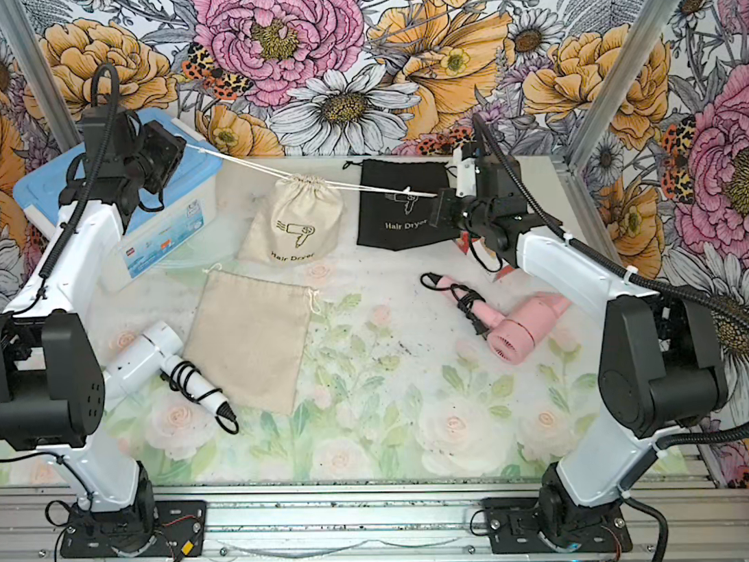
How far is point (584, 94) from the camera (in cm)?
115.2
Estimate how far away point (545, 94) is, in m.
1.148
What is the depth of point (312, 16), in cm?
101.0
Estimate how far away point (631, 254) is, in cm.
108.0
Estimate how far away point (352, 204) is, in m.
1.164
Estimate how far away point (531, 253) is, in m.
0.657
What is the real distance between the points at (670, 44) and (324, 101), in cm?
66.7
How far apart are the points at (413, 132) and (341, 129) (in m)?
0.170
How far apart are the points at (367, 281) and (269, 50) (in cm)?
51.0
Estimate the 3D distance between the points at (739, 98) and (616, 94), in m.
0.302
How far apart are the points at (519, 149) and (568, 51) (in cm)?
27.6
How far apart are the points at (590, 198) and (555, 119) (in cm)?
20.8
